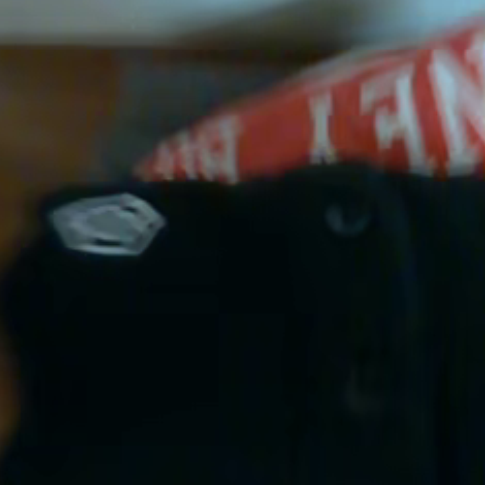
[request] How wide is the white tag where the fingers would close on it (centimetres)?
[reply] Roughly 1.7 centimeters.
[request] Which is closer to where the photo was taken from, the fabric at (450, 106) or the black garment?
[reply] The black garment, I think.
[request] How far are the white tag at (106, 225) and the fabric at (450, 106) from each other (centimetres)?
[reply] Somewhere around 11.2 centimeters.
